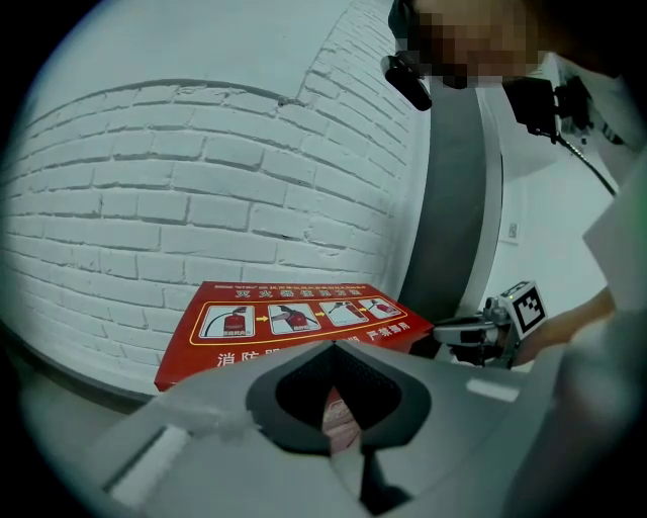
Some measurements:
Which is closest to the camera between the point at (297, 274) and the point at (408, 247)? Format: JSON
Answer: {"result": "point at (297, 274)"}
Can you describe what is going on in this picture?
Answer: A wide-angle view past a gripper's dark jaws shows a red box with Chinese writing and small instruction pictures on it, in front of a white brick wall. On the right, a person with a blurred-out face leans in, and near their arm is another device with a black and white marker on it.
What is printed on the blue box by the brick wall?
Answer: The box is red, with Chinese writing and small pictures.
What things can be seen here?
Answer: A red box with pictures on it, a white brick wall, a person, a device with a black and white marker, and the gripper's jaws.
